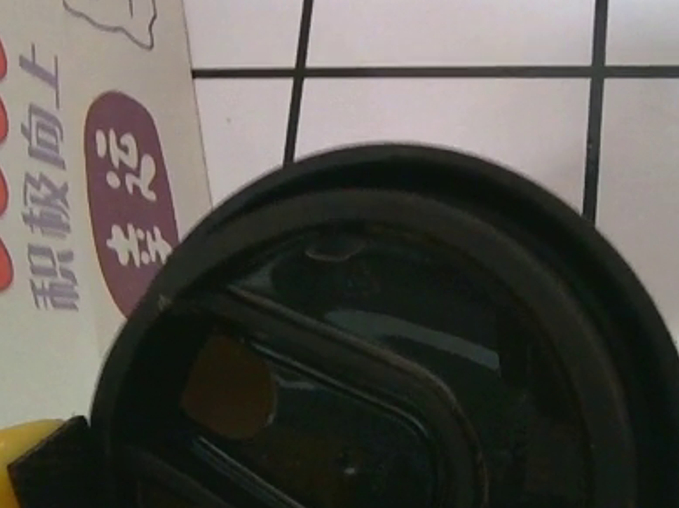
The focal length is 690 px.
1. I'd like to know the distance between point x=664, y=142 and point x=461, y=30. Give it in centimeters.
Approximately 7.3cm
2. Of point x=11, y=192 and point x=253, y=175, which one is farther from the camera?
Point x=253, y=175
3. I'd like to know the distance between point x=159, y=196 and point x=11, y=192. Give it in centimeters.
Approximately 5.8cm
4. which is nearer, point x=159, y=196 or point x=664, y=142
Point x=664, y=142
5. What is the distance between the camera and point x=283, y=453 (centimeters)?
Approximately 9.4cm
